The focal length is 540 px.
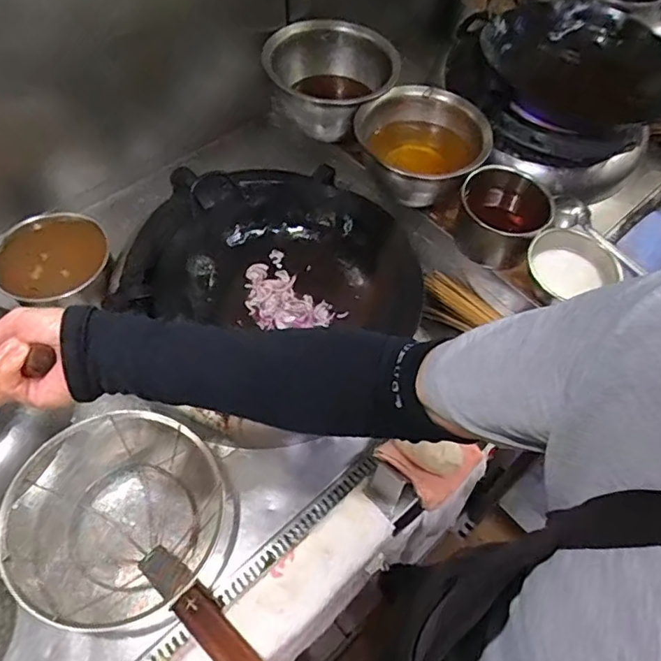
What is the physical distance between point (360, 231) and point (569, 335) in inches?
26.33

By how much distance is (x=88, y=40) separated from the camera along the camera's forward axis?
1.10m

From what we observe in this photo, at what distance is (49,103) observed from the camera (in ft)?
3.74

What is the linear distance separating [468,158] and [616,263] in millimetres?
370

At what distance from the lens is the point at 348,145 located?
1.18 metres

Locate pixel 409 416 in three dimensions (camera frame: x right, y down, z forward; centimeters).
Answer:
(6.7, 7.2, 44.9)

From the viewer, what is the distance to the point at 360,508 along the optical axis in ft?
2.53

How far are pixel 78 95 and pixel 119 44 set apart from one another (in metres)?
0.14

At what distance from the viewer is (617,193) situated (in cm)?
116.9

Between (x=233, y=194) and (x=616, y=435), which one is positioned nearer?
(x=616, y=435)

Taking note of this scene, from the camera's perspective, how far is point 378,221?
0.94 metres

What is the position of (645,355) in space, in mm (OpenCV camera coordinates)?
(154, 12, 258)

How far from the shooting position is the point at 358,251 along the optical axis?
959mm

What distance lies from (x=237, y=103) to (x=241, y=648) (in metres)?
1.17

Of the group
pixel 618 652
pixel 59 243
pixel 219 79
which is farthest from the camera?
pixel 219 79

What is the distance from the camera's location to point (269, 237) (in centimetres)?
100.9

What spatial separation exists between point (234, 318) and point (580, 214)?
2.374 ft

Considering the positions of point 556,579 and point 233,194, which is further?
point 233,194

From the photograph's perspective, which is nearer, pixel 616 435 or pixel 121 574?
pixel 616 435

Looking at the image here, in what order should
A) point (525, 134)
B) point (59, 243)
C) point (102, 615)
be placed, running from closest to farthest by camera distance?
point (102, 615)
point (59, 243)
point (525, 134)

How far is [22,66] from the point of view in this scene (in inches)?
41.96

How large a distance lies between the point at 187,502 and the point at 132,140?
0.86 m

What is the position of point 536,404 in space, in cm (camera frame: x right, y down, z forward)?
(12.7, 4.5, 32.8)
